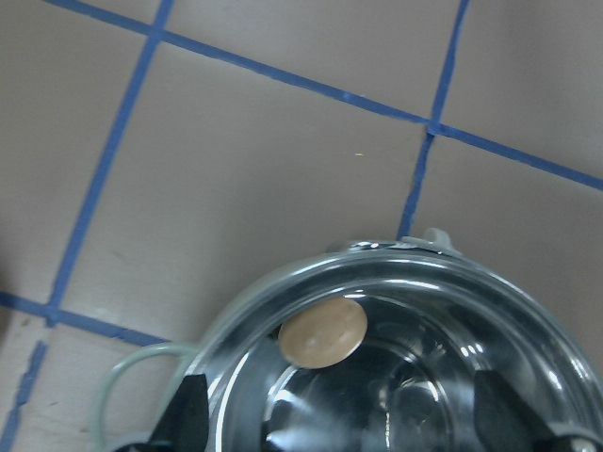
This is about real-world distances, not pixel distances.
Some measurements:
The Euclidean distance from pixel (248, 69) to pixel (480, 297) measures 28 cm.
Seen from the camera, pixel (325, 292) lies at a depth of 26 cm.
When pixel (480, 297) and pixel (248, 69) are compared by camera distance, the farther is pixel (248, 69).
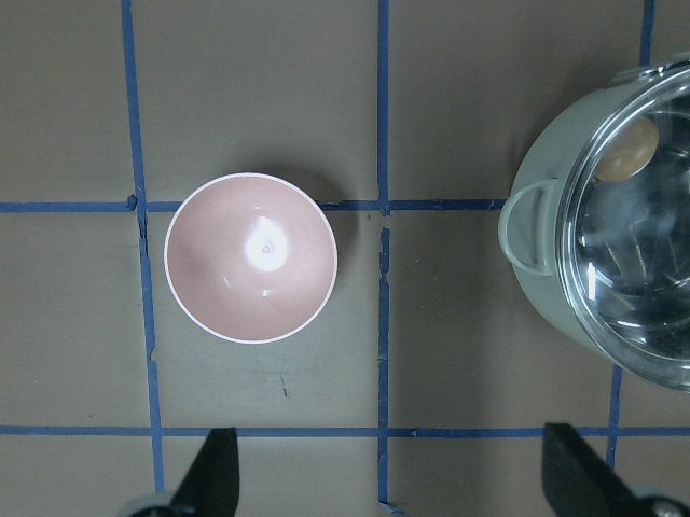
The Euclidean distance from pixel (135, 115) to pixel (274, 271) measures 20 cm.
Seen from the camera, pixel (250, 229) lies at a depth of 49 cm.
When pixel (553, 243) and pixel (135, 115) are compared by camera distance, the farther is pixel (135, 115).
